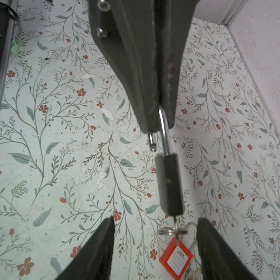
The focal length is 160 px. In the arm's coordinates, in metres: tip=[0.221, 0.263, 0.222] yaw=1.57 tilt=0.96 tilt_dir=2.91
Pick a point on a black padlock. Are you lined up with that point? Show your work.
Black padlock: at (170, 185)
Where the gripper would land if it went straight down: (116, 222)
Error right in the picture: about -0.001 m
Error up in the picture: about 0.017 m
Picture right, in the arm's axes = (cos(yaw), sin(yaw)) = (cos(1.57), sin(1.57)) = (0.001, 1.000)
Picture up, in the arm's axes = (-sin(yaw), cos(yaw)) = (-1.000, 0.001)
Move = error right * picture right + error up * picture up = -0.001 * (0.001, 1.000) + 0.017 * (-1.000, 0.001) = (-0.017, -0.001) m
Target = tip + move = (0.221, 0.263) + (-0.017, -0.001) = (0.204, 0.262) m
Length of the move = sqrt((-0.017)^2 + (-0.001)^2) = 0.017 m
Lined up (within 0.02 m)? 0.017 < 0.02, so yes
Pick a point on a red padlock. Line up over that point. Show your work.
Red padlock: at (175, 259)
Where the gripper would land if it went straight down: (116, 222)
Error right in the picture: about 0.099 m
Error up in the picture: about -0.052 m
Picture right, in the arm's axes = (cos(yaw), sin(yaw)) = (cos(1.57), sin(1.57)) = (0.001, 1.000)
Picture up, in the arm's axes = (-sin(yaw), cos(yaw)) = (-1.000, 0.001)
Move = error right * picture right + error up * picture up = 0.099 * (0.001, 1.000) + (-0.052) * (-1.000, 0.001) = (0.052, 0.099) m
Target = tip + move = (0.221, 0.263) + (0.052, 0.099) = (0.273, 0.362) m
Length of the move = sqrt(0.052^2 + 0.099^2) = 0.112 m
Lined up to begin with (within 0.02 m)? 0.112 >= 0.02, so no
